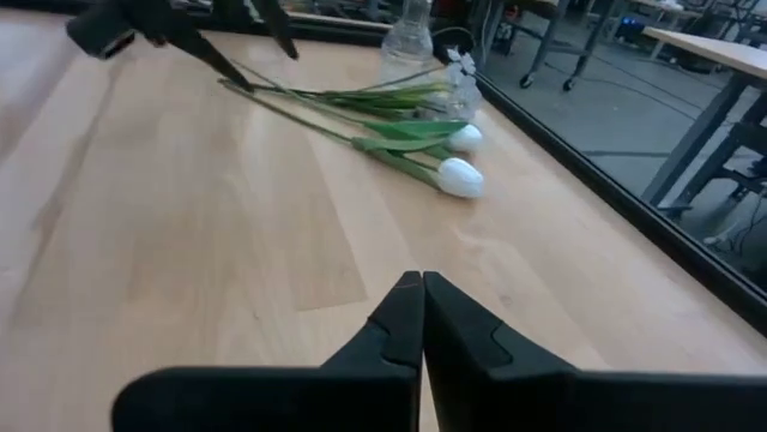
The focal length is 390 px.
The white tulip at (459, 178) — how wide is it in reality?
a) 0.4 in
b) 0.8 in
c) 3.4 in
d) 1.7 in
d) 1.7 in
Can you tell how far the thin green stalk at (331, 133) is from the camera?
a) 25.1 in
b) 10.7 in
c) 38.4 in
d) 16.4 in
d) 16.4 in
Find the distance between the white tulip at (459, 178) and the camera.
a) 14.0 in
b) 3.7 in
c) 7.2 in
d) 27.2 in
a) 14.0 in
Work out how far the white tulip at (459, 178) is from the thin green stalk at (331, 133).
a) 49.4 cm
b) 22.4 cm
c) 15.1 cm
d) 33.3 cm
c) 15.1 cm
